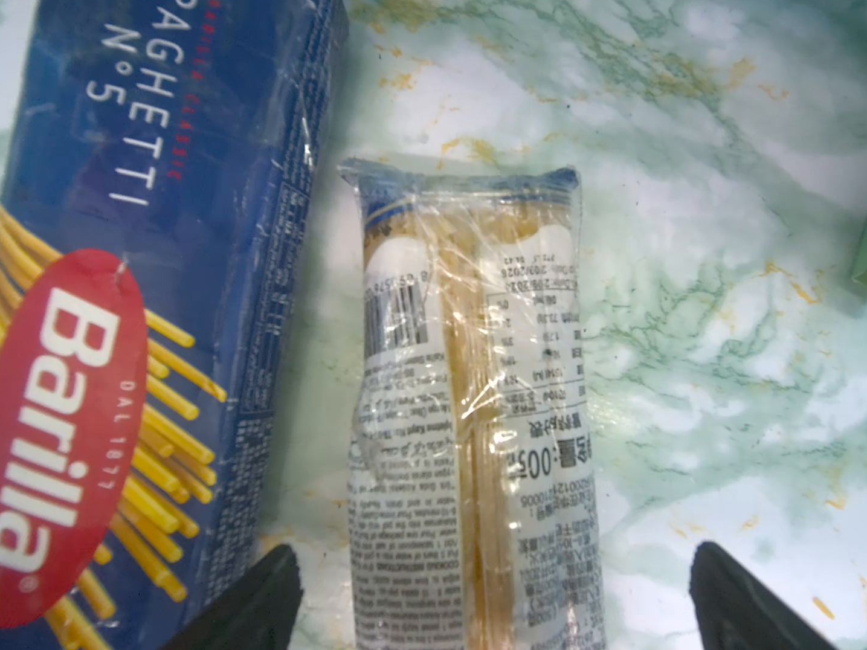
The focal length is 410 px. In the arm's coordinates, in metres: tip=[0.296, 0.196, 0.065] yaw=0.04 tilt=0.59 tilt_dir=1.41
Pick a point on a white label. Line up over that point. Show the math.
White label: at (403, 456)
Spot straight below the gripper: (472, 539)
Gap right in the picture ≈ -0.019 m
Gap up in the picture ≈ 0.021 m
Picture right, in the arm's axes = (cos(yaw), sin(yaw)) = (cos(0.04), sin(0.04)) = (0.999, 0.040)
Picture up, in the arm's axes = (-sin(yaw), cos(yaw)) = (-0.040, 0.999)
Move = gap right × picture right + gap up × picture up = -0.019 × (0.999, 0.040) + 0.021 × (-0.040, 0.999) = (-0.020, 0.020) m
New position = tip + move = (0.296, 0.196) + (-0.020, 0.020) = (0.276, 0.216) m
Length of the move = √((-0.020)² + 0.020²) = 0.028 m
Lined up to begin with (within 0.02 m)? 0.028 ≥ 0.02, so no
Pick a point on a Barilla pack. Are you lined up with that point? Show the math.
Barilla pack: at (96, 501)
Spot straight below the gripper: (472, 539)
Gap right in the picture ≈ -0.095 m
Gap up in the picture ≈ 0.012 m
Picture right, in the arm's axes = (cos(yaw), sin(yaw)) = (cos(0.04), sin(0.04)) = (0.999, 0.040)
Picture up, in the arm's axes = (-sin(yaw), cos(yaw)) = (-0.040, 0.999)
Move = gap right × picture right + gap up × picture up = -0.095 × (0.999, 0.040) + 0.012 × (-0.040, 0.999) = (-0.095, 0.008) m
New position = tip + move = (0.296, 0.196) + (-0.095, 0.008) = (0.201, 0.204) m
Length of the move = √((-0.095)² + 0.008²) = 0.095 m
Lined up (within 0.02 m)? 0.095 ≥ 0.02, so no
